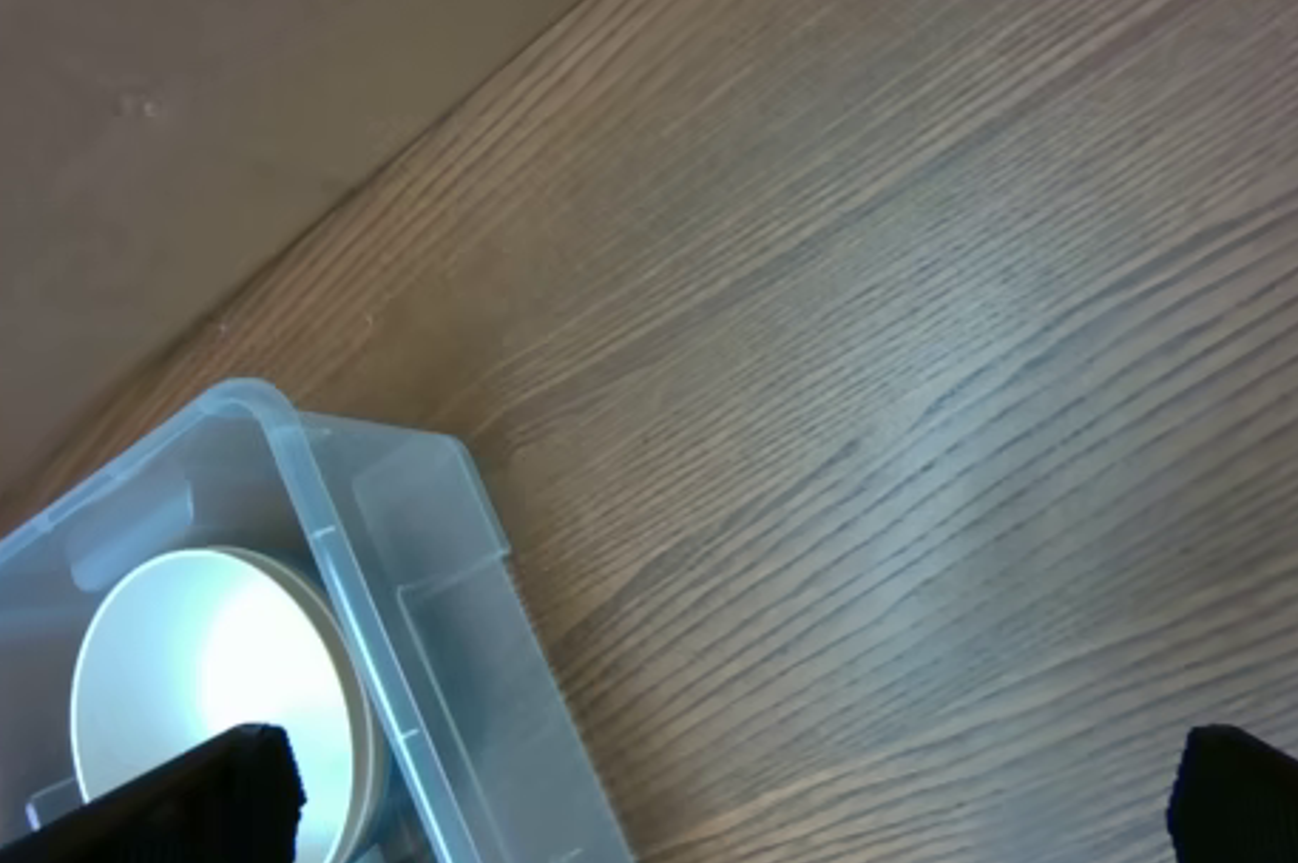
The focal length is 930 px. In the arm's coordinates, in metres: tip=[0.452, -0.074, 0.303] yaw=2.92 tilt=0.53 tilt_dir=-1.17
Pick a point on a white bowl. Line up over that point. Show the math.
White bowl: pixel (214, 654)
Spot straight below the gripper: (964, 522)
Offset right in the picture ≈ -0.344 m
Offset up in the picture ≈ -0.069 m
Picture right, in the arm's axes = (cos(yaw), sin(yaw)) = (cos(2.92), sin(2.92)) = (-0.976, 0.220)
Picture up, in the arm's axes = (-sin(yaw), cos(yaw)) = (-0.220, -0.976)
Move = offset right * picture right + offset up * picture up = -0.344 * (-0.976, 0.220) + (-0.069) * (-0.220, -0.976) = (0.351, -0.008) m
Goal = tip + move = (0.452, -0.074) + (0.351, -0.008) = (0.803, -0.082) m
Length of the move = sqrt(0.351^2 + (-0.008)^2) = 0.351 m
Lined up before moving (within 0.02 m)? 0.351 >= 0.02, so no
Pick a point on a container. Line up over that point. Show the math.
Container: pixel (384, 518)
Spot straight below the gripper: (964, 522)
Offset right in the picture ≈ -0.228 m
Offset up in the picture ≈ 0.002 m
Picture right, in the arm's axes = (cos(yaw), sin(yaw)) = (cos(2.92), sin(2.92)) = (-0.976, 0.220)
Picture up, in the arm's axes = (-sin(yaw), cos(yaw)) = (-0.220, -0.976)
Move = offset right * picture right + offset up * picture up = -0.228 * (-0.976, 0.220) + 0.002 * (-0.220, -0.976) = (0.222, -0.052) m
Goal = tip + move = (0.452, -0.074) + (0.222, -0.052) = (0.674, -0.126) m
Length of the move = sqrt(0.222^2 + (-0.052)^2) = 0.228 m
Lined up before moving (within 0.02 m)? 0.228 >= 0.02, so no
